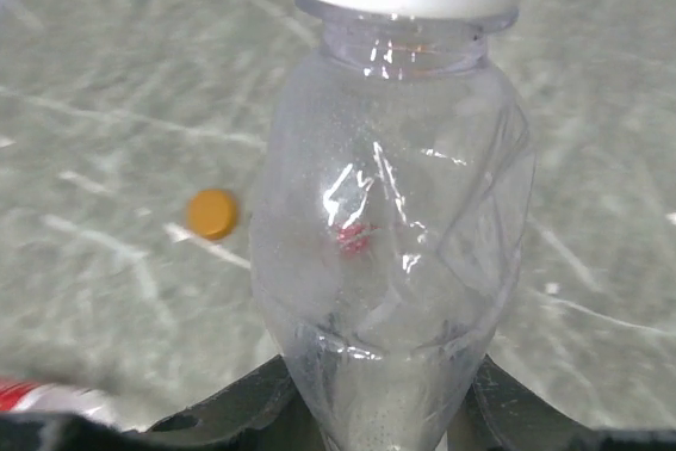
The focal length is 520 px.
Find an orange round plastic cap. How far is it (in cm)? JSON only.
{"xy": [211, 212], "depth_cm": 40.4}
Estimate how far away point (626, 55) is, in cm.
40.8
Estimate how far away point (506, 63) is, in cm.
41.6
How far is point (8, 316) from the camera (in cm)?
41.4
